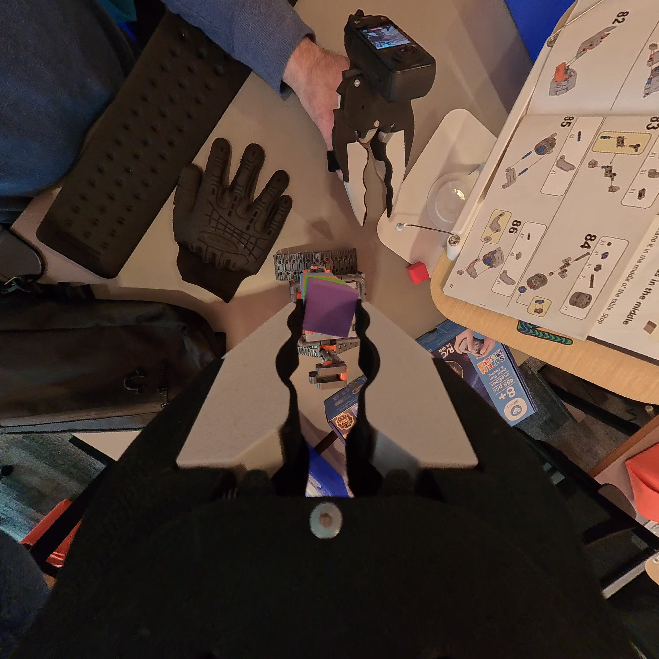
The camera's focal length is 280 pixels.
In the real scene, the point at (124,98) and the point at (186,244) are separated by 180 mm, point to point.
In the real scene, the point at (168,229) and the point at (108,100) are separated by 162 mm, point to point.
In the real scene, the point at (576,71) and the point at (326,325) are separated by 323 mm, point to point.
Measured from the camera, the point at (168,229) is 412 mm away.
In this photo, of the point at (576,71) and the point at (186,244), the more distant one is the point at (186,244).
